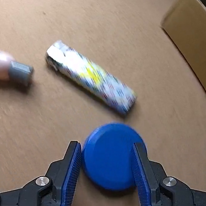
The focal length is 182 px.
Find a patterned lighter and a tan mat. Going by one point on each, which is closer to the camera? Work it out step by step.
Patterned lighter: at (91, 78), depth ≈ 15.4 cm
Tan mat: at (92, 9), depth ≈ 20.3 cm
Comparison: 15.4 < 20.3
Closer: patterned lighter
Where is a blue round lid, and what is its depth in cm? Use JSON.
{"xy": [109, 157], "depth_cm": 12.6}
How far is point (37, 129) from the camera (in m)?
0.14
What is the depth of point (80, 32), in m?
0.18
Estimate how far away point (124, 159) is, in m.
0.13
